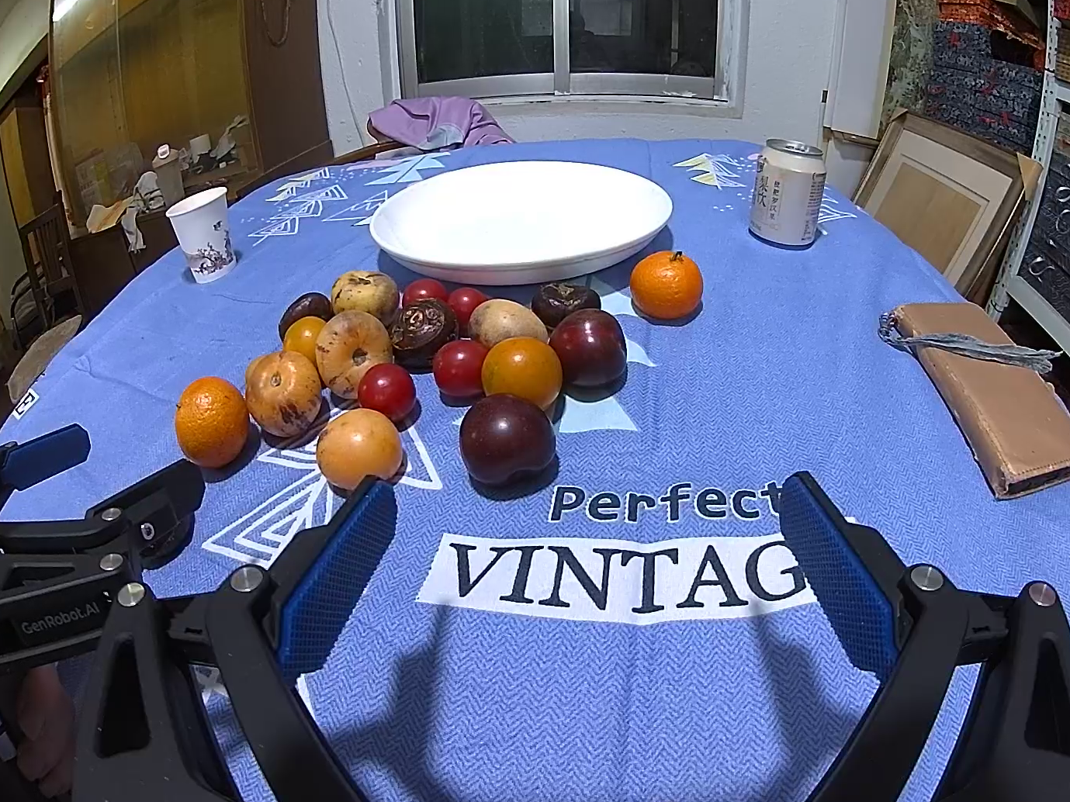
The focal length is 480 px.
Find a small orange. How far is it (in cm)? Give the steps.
Location: (666, 285)
Opposite edges: (629, 286), (703, 286)
Span in the image = 703 − 629 = 74 px
Physical span ≈ 4.6 cm
Distance = focal length × physical span / span in the image = 480 × 4.6 / 74 = 29.8 cm
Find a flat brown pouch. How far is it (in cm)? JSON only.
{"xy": [991, 389], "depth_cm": 20.7}
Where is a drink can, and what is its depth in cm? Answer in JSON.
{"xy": [787, 193], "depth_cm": 37.0}
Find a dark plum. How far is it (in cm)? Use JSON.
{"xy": [507, 440], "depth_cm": 17.9}
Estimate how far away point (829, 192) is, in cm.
51.1
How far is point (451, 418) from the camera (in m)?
0.228
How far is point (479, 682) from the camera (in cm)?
12.1
